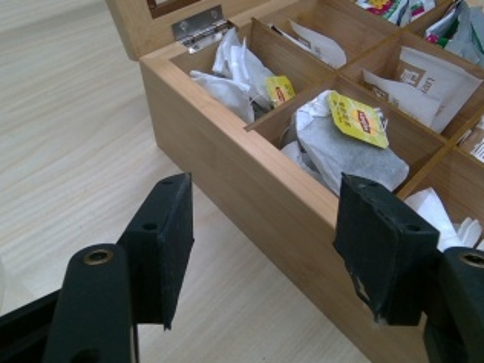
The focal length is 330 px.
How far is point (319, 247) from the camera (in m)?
0.150
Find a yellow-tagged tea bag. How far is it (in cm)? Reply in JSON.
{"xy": [357, 120], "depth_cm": 15.9}
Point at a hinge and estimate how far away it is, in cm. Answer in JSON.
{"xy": [201, 29], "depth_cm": 20.6}
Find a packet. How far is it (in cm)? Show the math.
Position in the image: (440, 80)
Edges: (400, 62), (460, 107)
Size in pixels = √((460 - 400)² + (107 - 62)²) = 75 px
Actual size ≈ 4.7 cm
Depth = focal length · actual size / size in pixels = 330 · 4.7 / 75 = 20.7 cm
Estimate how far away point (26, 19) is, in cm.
33.8
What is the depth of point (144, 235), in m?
0.071
